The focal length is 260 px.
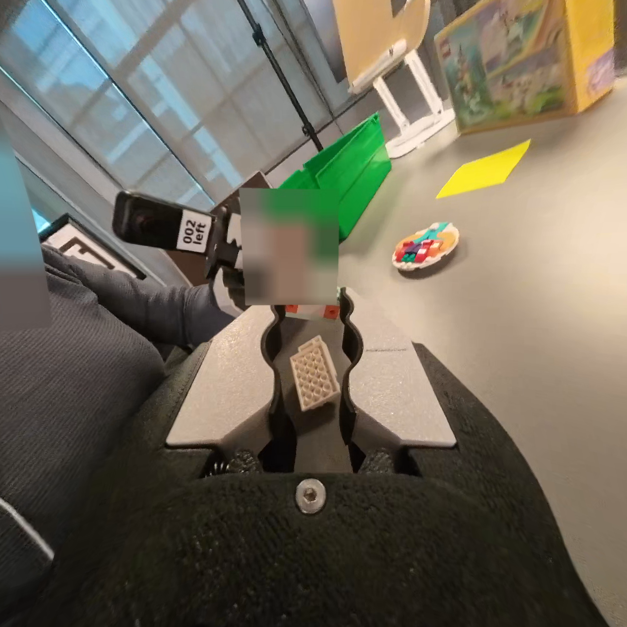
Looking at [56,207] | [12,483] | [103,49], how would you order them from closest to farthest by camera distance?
[12,483] < [103,49] < [56,207]

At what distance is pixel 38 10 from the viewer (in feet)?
7.039

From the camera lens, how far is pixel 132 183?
113.38 inches

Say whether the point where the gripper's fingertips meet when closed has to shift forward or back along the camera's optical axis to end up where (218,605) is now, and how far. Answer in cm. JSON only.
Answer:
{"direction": "back", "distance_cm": 11.5}

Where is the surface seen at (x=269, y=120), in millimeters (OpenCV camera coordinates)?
(-435, -1890, 2583)

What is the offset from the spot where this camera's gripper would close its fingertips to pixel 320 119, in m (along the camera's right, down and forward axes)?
(0.066, -1.883, 2.421)

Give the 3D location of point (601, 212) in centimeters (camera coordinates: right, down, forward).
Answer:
(19.8, -6.9, 18.1)

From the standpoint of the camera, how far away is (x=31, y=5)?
2.130 meters

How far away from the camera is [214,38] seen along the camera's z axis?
2.257m

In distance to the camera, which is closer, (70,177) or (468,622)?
(468,622)

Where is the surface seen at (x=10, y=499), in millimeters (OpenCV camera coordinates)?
(-227, 139, 197)

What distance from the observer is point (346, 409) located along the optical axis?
0.240 ft

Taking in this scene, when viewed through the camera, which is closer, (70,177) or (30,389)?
(30,389)

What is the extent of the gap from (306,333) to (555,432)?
208mm

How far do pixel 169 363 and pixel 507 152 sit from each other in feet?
2.184

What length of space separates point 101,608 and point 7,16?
408.3 centimetres

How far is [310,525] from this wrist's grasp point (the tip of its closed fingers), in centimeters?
11.8

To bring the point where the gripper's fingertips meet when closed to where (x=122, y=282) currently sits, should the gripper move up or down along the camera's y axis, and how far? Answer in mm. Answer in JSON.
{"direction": "up", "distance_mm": 35}

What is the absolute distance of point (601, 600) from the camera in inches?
3.20

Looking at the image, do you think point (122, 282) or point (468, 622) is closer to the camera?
point (468, 622)

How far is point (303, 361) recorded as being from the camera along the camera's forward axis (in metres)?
0.217

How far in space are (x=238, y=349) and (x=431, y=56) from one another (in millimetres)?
3286

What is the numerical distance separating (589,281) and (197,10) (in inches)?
132.85

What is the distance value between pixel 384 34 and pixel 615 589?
0.766 metres

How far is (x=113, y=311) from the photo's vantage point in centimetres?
40.5

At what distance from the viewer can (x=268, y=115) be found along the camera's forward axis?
2.558 meters

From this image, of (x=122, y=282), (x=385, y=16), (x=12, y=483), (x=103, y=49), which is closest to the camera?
(x=12, y=483)
